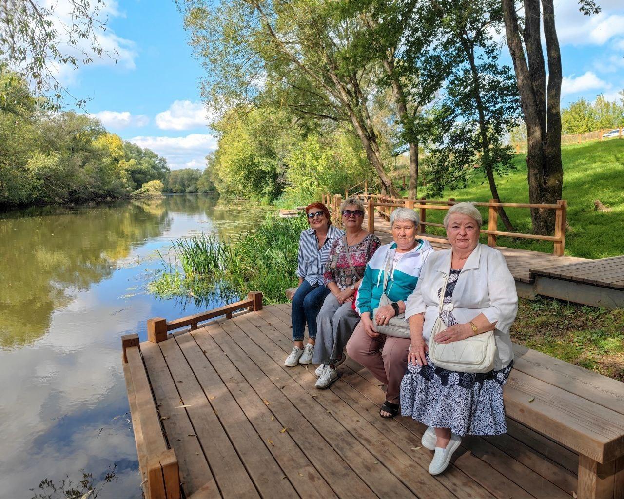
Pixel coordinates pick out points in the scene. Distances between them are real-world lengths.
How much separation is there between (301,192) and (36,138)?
52.3ft

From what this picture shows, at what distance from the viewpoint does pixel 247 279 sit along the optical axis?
30.1 ft

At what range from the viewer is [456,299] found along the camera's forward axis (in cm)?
226

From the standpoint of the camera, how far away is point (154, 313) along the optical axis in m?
7.89

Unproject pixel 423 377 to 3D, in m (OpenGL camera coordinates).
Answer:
(0.61, -0.69, -2.33)

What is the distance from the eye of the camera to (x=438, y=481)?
84.4 inches

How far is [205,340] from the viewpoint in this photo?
4227 millimetres

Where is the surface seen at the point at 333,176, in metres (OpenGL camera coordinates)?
(1.16, 3.99, -23.59)

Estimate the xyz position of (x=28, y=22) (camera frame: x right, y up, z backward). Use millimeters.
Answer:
(-3530, 2826, -5367)

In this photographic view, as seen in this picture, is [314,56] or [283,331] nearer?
[283,331]

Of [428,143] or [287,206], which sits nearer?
[428,143]

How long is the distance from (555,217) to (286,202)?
842 inches

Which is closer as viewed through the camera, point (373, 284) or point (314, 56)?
point (373, 284)

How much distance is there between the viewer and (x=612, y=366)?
12.4 ft

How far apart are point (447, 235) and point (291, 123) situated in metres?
17.1

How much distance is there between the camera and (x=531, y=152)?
7.97m

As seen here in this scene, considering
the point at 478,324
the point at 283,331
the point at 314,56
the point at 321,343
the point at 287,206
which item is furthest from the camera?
the point at 287,206

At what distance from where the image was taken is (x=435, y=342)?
7.30ft

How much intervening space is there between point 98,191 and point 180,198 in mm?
31517

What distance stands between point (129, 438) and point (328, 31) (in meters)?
13.6

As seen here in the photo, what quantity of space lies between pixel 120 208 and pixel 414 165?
31.5 m

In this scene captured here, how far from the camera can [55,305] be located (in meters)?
8.82

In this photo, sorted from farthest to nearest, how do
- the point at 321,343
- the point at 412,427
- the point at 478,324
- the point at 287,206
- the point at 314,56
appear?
the point at 287,206 → the point at 314,56 → the point at 321,343 → the point at 412,427 → the point at 478,324
